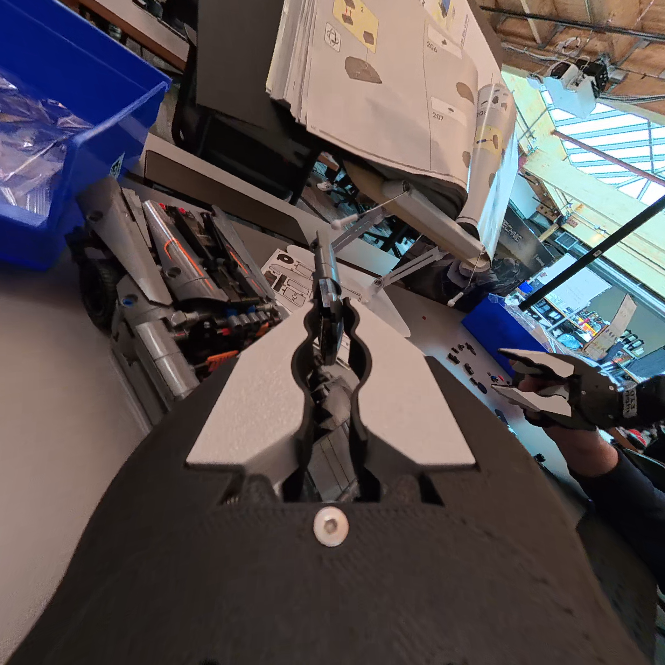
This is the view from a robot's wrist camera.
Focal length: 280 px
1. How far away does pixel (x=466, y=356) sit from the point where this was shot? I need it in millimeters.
Estimated at 614 millimeters.
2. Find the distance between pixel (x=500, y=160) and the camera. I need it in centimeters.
Estimated at 39.0 centimeters.
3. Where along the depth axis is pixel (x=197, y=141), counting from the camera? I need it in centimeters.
101.7 centimeters, roughly.
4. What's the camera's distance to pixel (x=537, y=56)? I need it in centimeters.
It's 414.0 centimeters away.
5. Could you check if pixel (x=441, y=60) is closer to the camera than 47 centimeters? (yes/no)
Yes
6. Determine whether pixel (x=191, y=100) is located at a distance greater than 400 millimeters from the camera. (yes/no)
Yes
